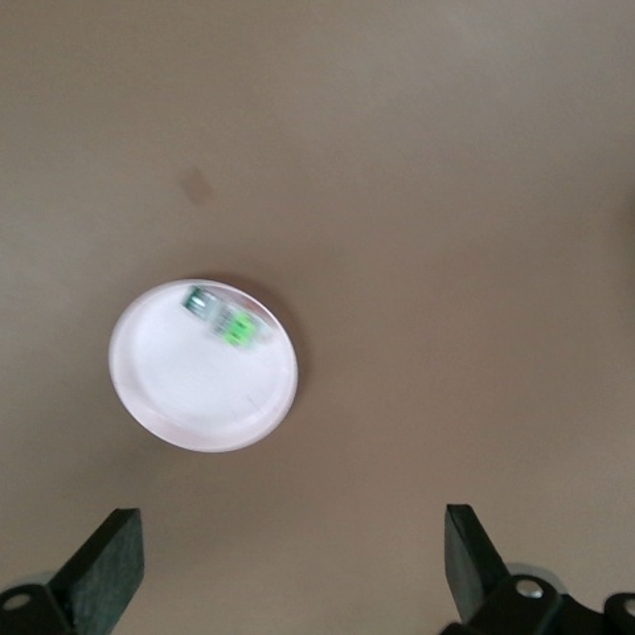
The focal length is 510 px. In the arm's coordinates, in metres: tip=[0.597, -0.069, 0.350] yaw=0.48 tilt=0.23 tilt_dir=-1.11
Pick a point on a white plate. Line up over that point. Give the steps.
White plate: at (212, 396)
Spot straight below the gripper: (320, 273)
Offset right in the image ≈ -0.117 m
Offset up in the image ≈ -0.131 m
Image right, in the arm's axes = (cos(yaw), sin(yaw)) = (cos(0.48), sin(0.48)) = (0.887, 0.462)
Image up, in the arm's axes = (-sin(yaw), cos(yaw)) = (-0.462, 0.887)
Move = offset right × image right + offset up × image up = -0.117 × (0.887, 0.462) + (-0.131) × (-0.462, 0.887) = (-0.043, -0.170) m
Target = tip + move = (0.597, -0.069) + (-0.043, -0.170) = (0.554, -0.239) m
Distance to move = √((-0.043)² + (-0.170)²) = 0.175 m
Lined up before moving (within 0.02 m)? 0.175 ≥ 0.02, so no
